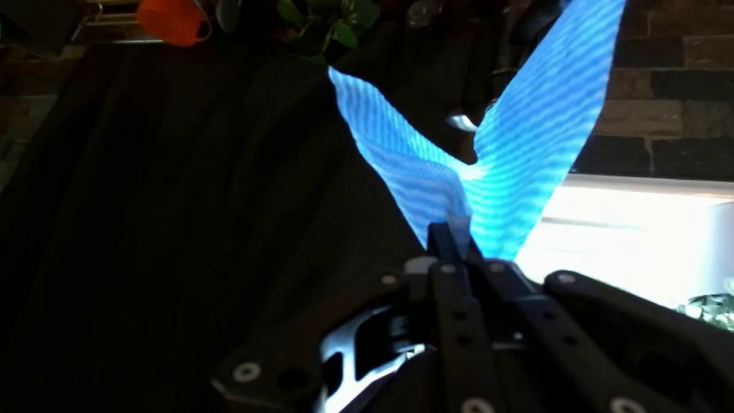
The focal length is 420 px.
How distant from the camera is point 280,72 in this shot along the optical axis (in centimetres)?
58.9

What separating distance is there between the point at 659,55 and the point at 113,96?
0.753 metres

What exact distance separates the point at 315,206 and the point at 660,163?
15.44 inches

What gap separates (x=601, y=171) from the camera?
1.541 feet

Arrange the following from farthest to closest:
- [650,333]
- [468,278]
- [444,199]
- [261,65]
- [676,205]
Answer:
[261,65], [676,205], [444,199], [468,278], [650,333]

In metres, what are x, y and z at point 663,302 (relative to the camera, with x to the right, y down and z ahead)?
(0.331, 0.106, 0.475)

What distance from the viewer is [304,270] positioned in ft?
1.652

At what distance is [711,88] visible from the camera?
475 millimetres

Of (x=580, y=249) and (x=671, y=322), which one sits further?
(x=580, y=249)

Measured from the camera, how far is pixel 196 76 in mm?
634

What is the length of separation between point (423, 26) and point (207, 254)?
393 mm

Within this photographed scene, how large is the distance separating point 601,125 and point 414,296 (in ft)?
1.522

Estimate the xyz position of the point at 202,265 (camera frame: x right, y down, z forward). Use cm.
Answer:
(-22.1, 7.6, 55.5)

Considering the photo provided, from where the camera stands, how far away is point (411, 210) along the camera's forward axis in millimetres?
175

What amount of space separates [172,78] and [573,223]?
0.606 m

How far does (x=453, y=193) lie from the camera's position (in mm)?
166

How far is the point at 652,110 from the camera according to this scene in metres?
0.482

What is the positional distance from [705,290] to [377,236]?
0.325 metres

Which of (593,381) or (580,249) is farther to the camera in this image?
(580,249)

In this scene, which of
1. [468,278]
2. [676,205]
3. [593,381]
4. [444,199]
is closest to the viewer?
[593,381]

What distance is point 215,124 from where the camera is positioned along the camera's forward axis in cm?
60.2

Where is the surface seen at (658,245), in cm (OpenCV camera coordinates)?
(34.1, 4.5, 49.8)
